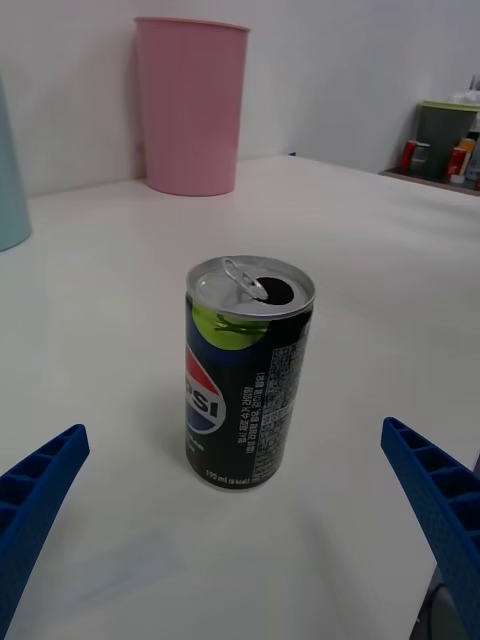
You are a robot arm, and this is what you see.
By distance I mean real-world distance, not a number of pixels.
The vector from pixel (x=183, y=351) to pixel (x=39, y=240) has a length of 0.26 m.
The camera depth at pixel (x=251, y=533) is 0.18 m.
From the look of it, pixel (x=447, y=80) is 1.51 m from the camera.
From where the picture was taken, pixel (x=190, y=380) is about 0.17 m away.
Seen from the camera, of pixel (x=379, y=121) and pixel (x=39, y=240) the further one is pixel (x=379, y=121).
